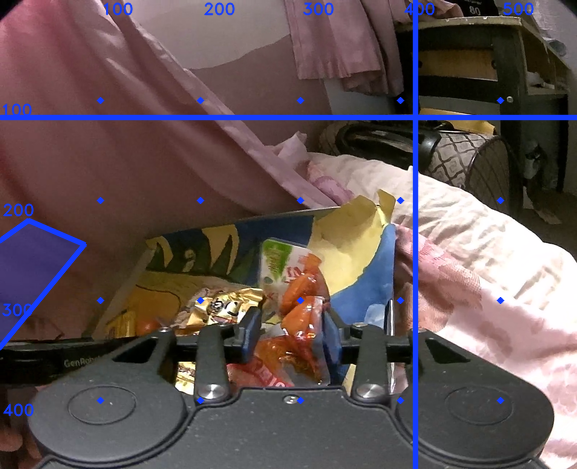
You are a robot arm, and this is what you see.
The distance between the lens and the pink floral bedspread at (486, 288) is 6.2 inches.
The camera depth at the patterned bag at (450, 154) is 11.3 inches.
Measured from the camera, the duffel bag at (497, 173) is 11.6 inches away.
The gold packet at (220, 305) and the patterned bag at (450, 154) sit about 12.5 inches from each other.
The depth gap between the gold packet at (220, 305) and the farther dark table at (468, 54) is 5.4 inches.
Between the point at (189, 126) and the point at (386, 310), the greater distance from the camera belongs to the point at (189, 126).
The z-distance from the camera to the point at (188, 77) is 9.8 inches.
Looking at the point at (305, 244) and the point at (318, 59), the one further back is the point at (318, 59).
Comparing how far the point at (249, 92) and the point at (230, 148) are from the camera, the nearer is the point at (230, 148).
